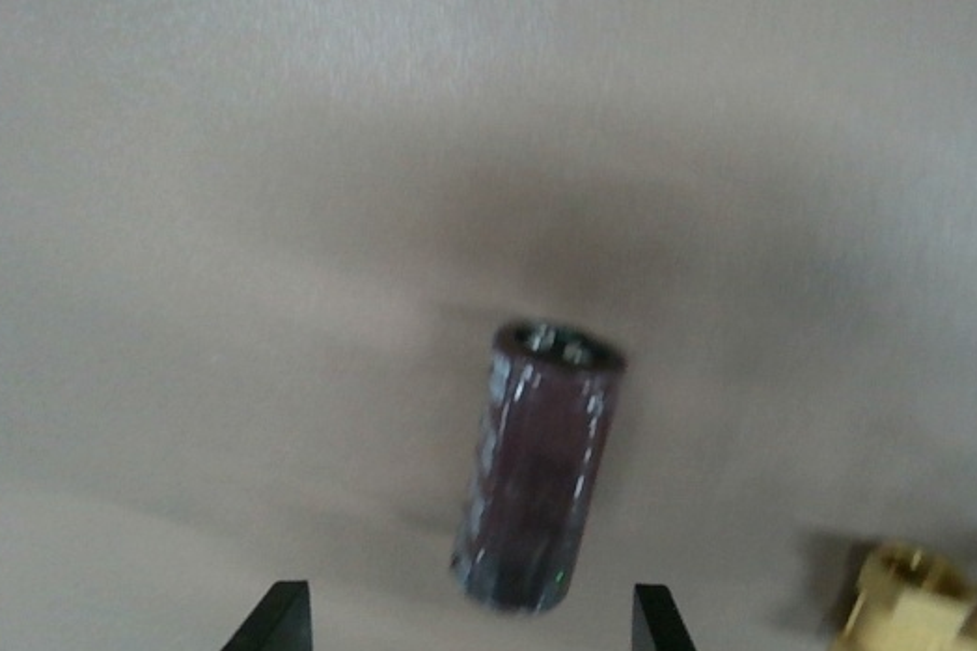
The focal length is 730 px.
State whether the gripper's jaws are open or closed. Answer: The gripper's jaws are open.
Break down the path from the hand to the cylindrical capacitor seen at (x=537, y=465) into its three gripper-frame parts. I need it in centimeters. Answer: 1.5 centimeters right; 4.1 centimeters up; 0.3 centimeters back.
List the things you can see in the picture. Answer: A dark shiny cylinder, part of a gold-coloured metal piece and two black gripper tips are in view over a plain greyish surface.
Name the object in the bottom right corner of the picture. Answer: a brass-coloured metal fitting
